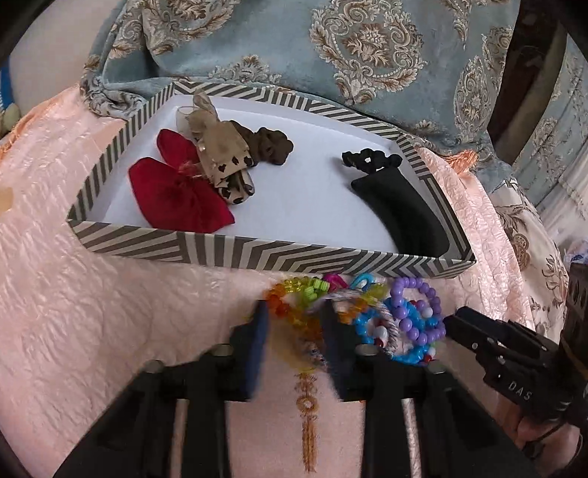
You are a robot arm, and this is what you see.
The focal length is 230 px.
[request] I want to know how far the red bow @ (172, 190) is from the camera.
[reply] 0.122 m
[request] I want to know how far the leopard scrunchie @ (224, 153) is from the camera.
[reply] 0.144 m
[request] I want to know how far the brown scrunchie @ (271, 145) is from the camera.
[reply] 0.199 m
